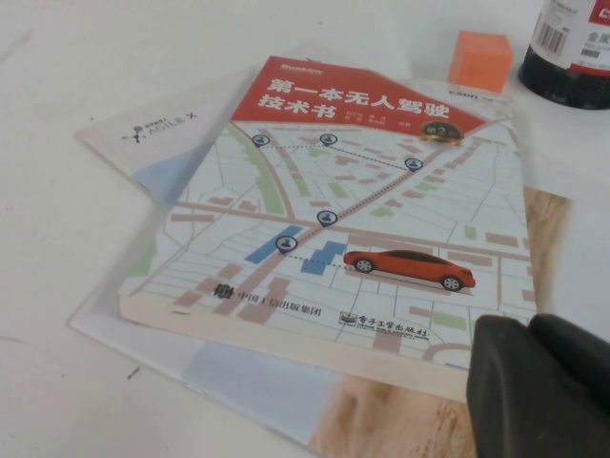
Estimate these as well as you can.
Along the viewing direction, how far away is the point at x=312, y=370?
25.0 cm.
Where along the depth axis is the point at x=370, y=100, counting from the camera?
41.2 cm.
Depth reading at the point at x=139, y=122?
39.9 cm.
Any idea how far the point at x=302, y=205 is from the point at x=467, y=266?
9.5 cm.
How far into the scene is the point at x=467, y=266, counting from the camera?
28.1 cm.
Can you tell if the point at x=134, y=364 is more than 10 cm away from the camera? Write 1 for yes and 0 for no.
1
Give the depth of the point at x=72, y=422 relative to the camera.
23.7 cm.
How far is the point at x=302, y=205 from where the picture was taken?
32.0 cm.
